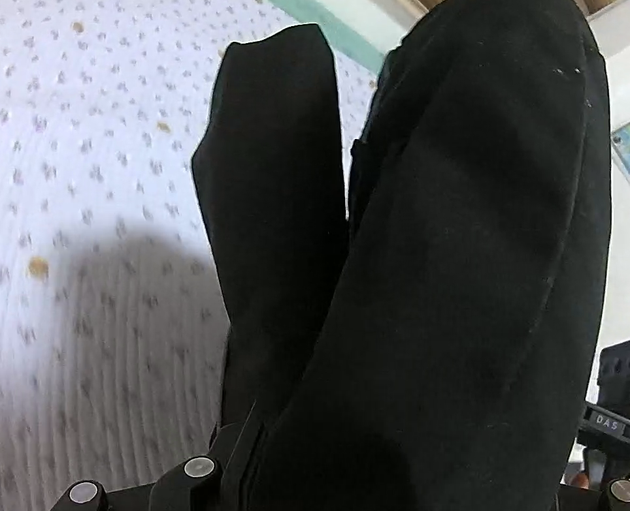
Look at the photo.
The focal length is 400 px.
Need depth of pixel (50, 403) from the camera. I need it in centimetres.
~23.5 centimetres
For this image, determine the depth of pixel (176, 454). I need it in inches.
~11.1 inches
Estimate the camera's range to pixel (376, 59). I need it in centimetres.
~90.8 centimetres
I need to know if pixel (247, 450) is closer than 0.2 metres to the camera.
yes
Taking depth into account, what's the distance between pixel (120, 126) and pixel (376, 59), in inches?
~28.3 inches
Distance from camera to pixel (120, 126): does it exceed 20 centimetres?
yes
